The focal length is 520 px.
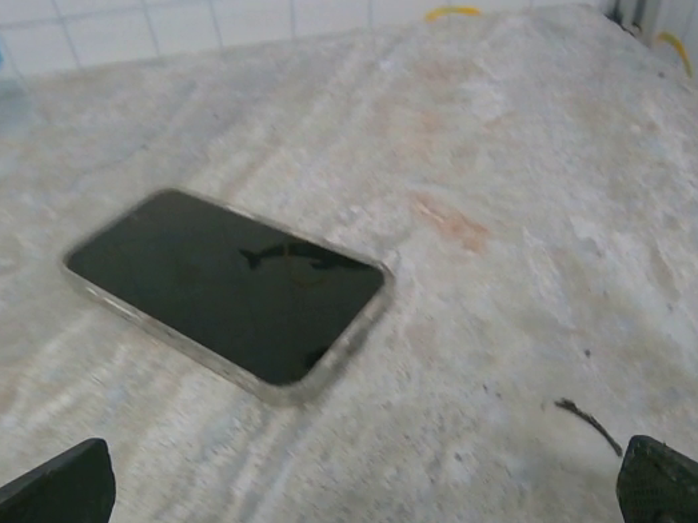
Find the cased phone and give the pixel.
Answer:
(228, 287)

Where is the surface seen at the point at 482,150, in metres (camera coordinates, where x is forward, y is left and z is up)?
(0.302, -0.077, 0.064)

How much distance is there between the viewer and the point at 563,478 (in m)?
0.156

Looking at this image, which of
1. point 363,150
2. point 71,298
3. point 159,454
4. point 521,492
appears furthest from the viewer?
point 363,150

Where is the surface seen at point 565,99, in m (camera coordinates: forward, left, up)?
(0.337, -0.140, 0.105)

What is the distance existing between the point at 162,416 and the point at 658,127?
0.992ft

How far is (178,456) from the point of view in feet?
0.580

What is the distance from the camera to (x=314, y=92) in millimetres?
386

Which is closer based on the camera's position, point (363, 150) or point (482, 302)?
point (482, 302)

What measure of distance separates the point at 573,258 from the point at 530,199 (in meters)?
0.046

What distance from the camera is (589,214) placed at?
0.815ft

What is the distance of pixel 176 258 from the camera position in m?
0.240

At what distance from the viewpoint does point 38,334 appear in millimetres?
229

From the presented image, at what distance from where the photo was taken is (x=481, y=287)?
220 millimetres

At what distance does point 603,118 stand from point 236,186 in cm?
22.3

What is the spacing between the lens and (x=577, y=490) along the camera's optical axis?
0.153 metres

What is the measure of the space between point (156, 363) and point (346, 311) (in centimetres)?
7.9

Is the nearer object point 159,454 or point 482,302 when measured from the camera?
point 159,454
